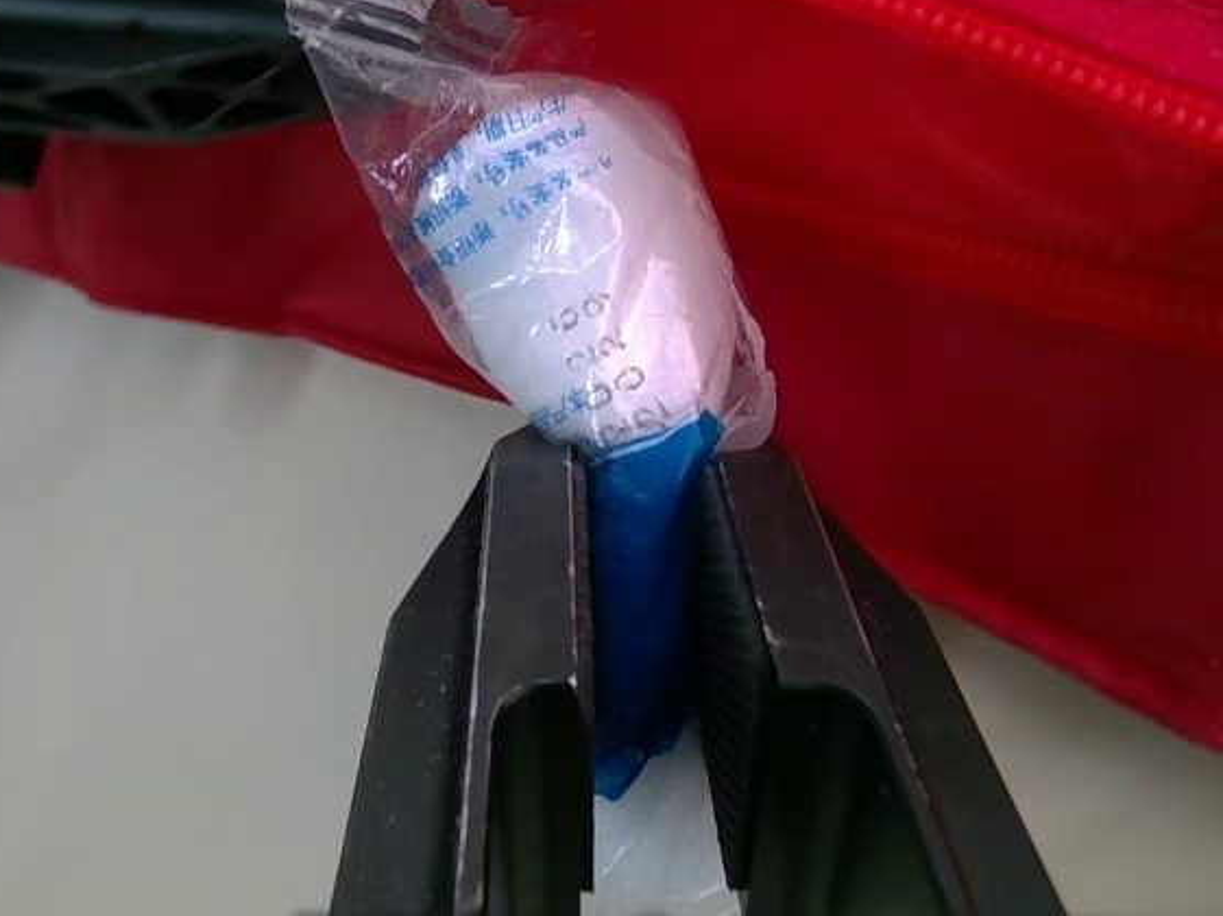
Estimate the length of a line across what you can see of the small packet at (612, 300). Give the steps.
Real size: about 2.7 cm
Edges: (466, 360), (727, 255)
Apparent size = sqrt((727 - 466)^2 + (360 - 255)^2) = 281 px
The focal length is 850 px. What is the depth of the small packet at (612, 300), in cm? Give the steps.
Depth = focal length * real size / apparent size = 850 * 2.7 / 281 = 8.2 cm
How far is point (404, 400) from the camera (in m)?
0.144
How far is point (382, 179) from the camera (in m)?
0.086
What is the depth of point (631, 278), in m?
0.077
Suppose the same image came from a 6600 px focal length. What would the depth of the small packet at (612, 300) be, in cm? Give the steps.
Depth = focal length * real size / apparent size = 6600 * 2.7 / 281 = 63.4 cm
